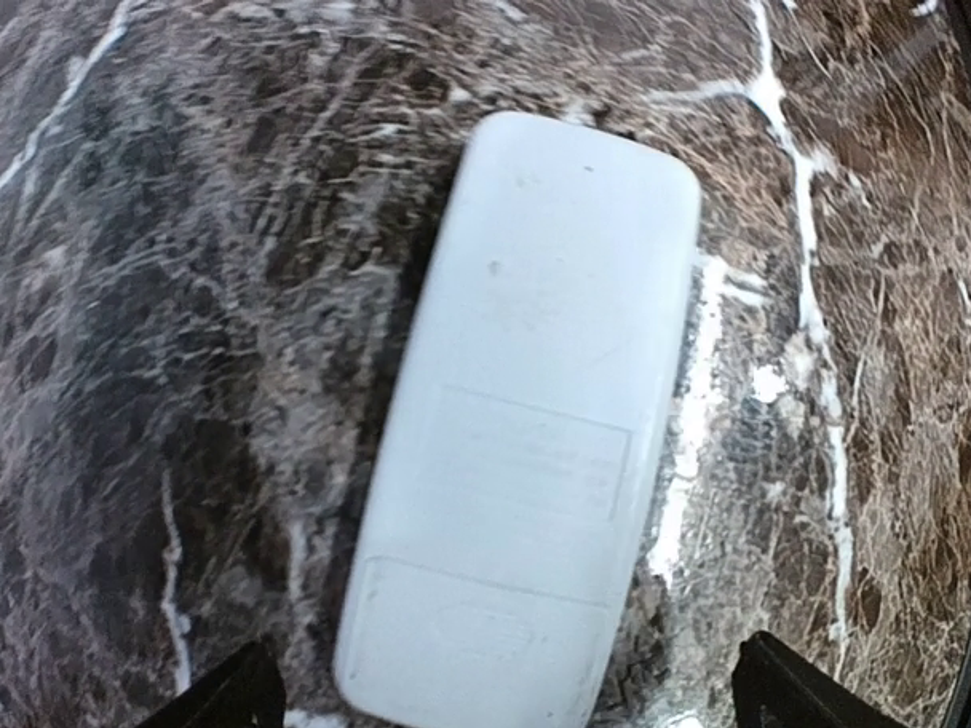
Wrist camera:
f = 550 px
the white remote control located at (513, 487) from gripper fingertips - 36 millimeters
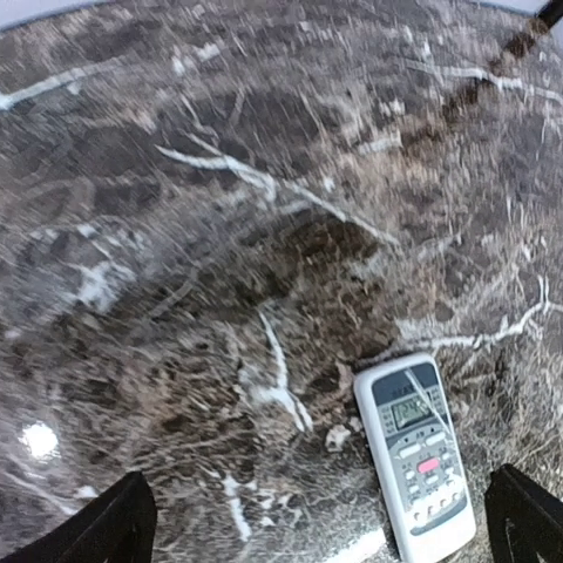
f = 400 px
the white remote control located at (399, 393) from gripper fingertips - 138 millimeters
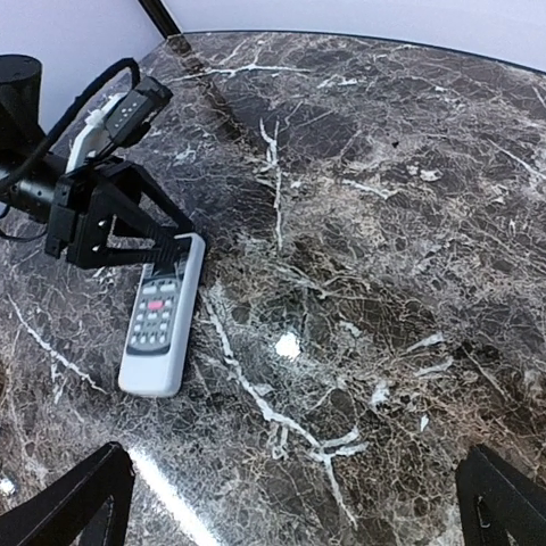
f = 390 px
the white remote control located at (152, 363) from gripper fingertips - 198 millimeters
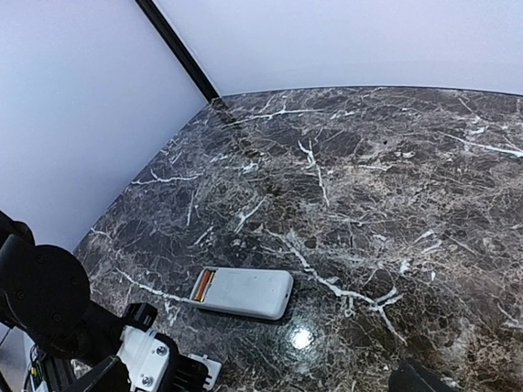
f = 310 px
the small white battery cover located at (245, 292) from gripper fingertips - 247 millimeters
